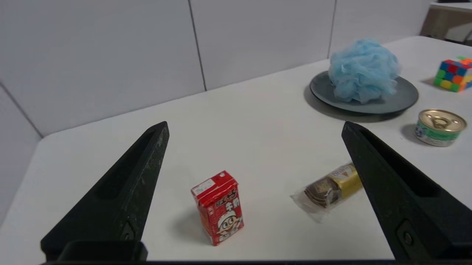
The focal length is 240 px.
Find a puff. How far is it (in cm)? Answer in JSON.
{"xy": [363, 69], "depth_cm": 46.7}
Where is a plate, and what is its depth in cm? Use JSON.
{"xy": [403, 97], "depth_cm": 50.7}
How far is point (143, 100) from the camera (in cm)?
59.5
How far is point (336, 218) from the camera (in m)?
0.315
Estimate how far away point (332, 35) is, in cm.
70.7
